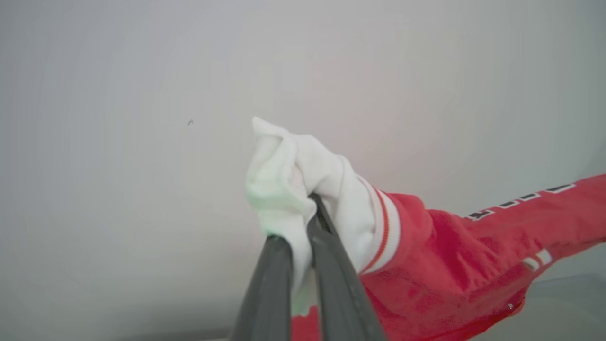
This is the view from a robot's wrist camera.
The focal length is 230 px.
What's the distance to the spot at (x=242, y=273) from the camera position? 413 millimeters
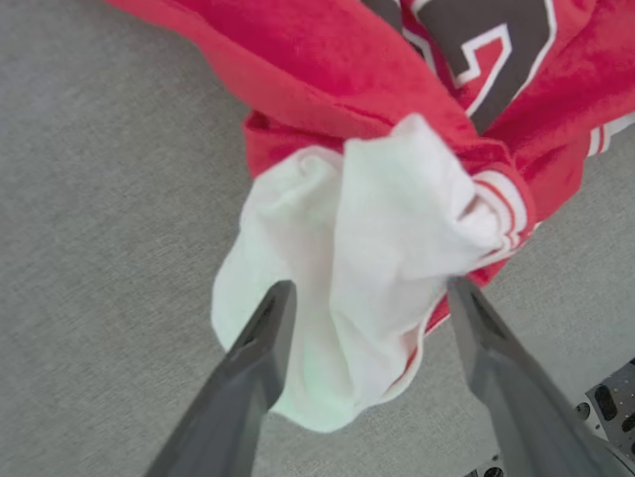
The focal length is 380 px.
What's the distance to the spot at (x=592, y=142) from the camera position? 150 millimeters
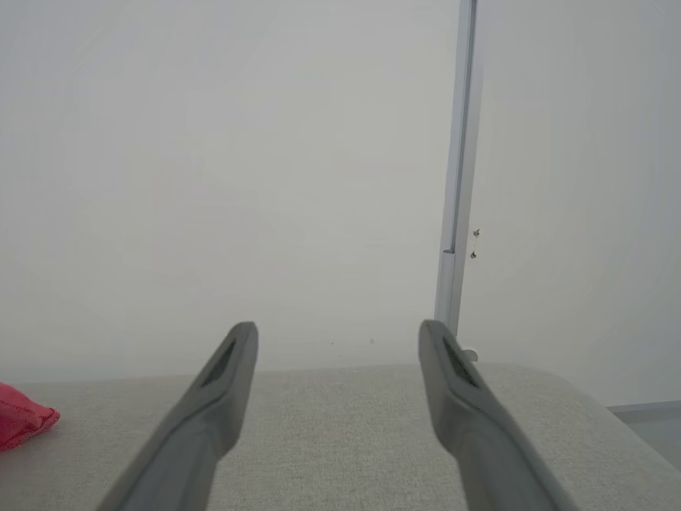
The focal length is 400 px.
What's the distance to the pale vertical strip located at (x=459, y=178) from the camera position? 632 millimeters
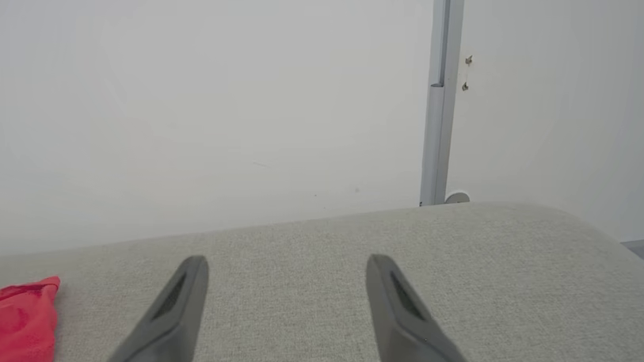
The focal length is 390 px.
What's the distance to the grey post located at (x=444, y=58) from the camera position? 610 millimeters
